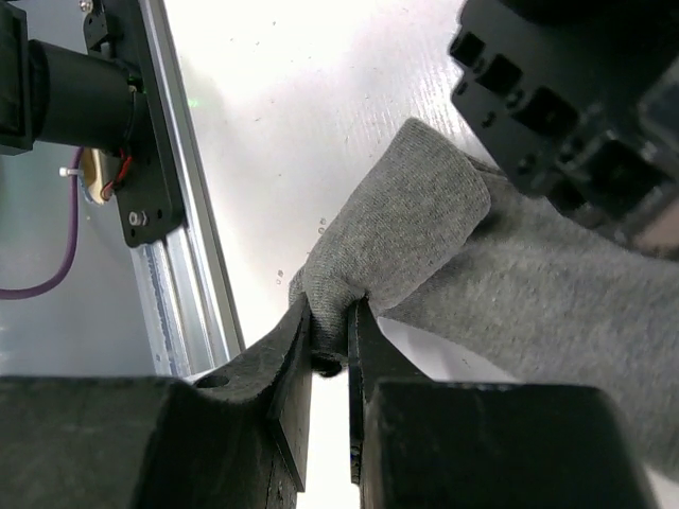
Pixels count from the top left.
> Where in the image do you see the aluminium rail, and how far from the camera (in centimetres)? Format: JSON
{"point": [183, 255], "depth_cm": 29.0}
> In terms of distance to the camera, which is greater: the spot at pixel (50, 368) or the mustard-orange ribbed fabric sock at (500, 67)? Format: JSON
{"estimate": null}
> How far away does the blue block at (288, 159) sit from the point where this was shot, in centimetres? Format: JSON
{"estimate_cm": null}
